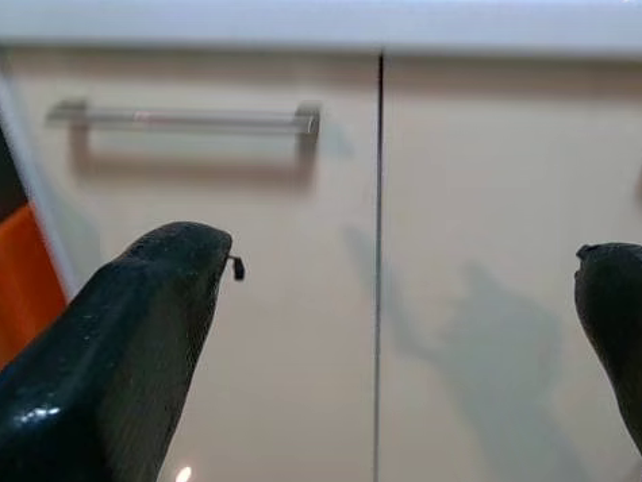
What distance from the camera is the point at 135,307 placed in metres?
0.070

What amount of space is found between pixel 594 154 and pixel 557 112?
43 millimetres

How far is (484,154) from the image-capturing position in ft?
1.259

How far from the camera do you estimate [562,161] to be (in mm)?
374

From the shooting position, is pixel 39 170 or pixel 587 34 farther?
pixel 39 170

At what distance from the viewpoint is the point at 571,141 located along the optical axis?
0.364 m

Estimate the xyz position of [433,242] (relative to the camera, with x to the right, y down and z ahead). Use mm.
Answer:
(91, 1, 437)

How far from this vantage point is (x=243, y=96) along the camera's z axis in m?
0.387

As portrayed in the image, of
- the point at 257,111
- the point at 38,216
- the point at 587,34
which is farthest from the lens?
the point at 38,216

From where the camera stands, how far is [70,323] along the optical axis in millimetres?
67

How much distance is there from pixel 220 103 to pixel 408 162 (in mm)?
143

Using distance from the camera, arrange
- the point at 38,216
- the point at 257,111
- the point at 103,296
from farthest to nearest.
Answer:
the point at 38,216 > the point at 257,111 > the point at 103,296

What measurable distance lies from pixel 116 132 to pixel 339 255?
0.200m

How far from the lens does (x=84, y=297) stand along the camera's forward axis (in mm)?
72

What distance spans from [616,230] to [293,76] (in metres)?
0.266

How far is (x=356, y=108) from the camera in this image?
380 millimetres

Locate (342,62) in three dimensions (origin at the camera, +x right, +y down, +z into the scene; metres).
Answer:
(0.015, -0.121, 0.361)

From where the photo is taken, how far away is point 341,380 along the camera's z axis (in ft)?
1.829

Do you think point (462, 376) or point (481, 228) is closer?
point (481, 228)

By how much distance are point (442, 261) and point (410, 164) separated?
0.094 metres

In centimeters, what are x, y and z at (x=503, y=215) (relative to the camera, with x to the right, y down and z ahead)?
(14.0, -2.0, 41.0)

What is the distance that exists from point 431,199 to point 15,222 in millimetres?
341

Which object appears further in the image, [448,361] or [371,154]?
[448,361]
